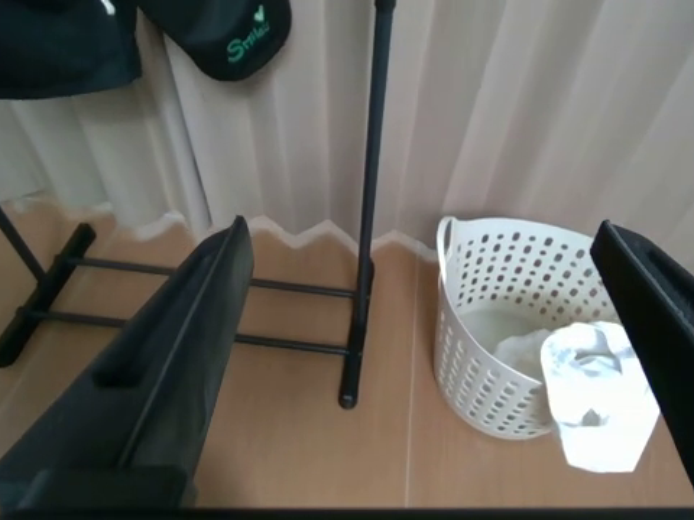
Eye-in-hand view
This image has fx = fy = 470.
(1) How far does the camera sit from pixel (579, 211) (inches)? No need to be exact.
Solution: about 44 in
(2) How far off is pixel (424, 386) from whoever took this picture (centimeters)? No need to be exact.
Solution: about 105 cm
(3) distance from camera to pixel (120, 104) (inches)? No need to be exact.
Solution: about 43 in
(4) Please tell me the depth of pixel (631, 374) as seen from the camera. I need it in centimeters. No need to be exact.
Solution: about 70 cm
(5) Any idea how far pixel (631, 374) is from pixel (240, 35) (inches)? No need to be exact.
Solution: about 32 in
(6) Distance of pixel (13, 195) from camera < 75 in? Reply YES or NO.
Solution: YES
